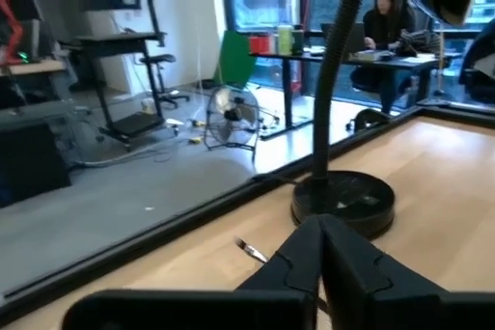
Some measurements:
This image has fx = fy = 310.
For a straight-on approach to the thin dark-handled makeup brush @ (245, 247), shift the end effector 6 centimeters to the left and 13 centimeters down.
The distance separating the black desk lamp @ (348, 194) from the fingertips is 27 centimeters.
The thin dark-handled makeup brush @ (245, 247) lies ahead of the gripper tips, along the gripper axis, by 19 centimeters.
